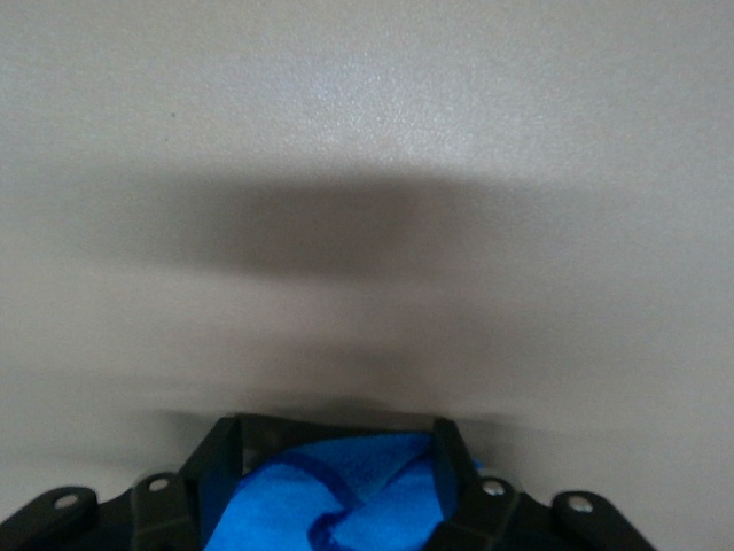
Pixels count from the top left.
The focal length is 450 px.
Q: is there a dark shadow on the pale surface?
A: yes, there's a dark blurry shadow across the pale surface.
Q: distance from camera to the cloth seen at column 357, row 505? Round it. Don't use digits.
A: Fifteen centimetres
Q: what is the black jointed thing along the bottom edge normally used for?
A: it's a gripper, used for grabbing and holding things.
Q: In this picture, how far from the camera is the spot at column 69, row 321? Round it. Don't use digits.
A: Fifteen centimetres
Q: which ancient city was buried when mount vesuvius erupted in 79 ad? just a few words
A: pompeii, in roman italy
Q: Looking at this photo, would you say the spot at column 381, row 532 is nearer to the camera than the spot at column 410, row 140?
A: No
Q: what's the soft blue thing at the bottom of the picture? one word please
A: cloth
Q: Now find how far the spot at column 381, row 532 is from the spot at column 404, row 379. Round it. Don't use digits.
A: Six centimetres
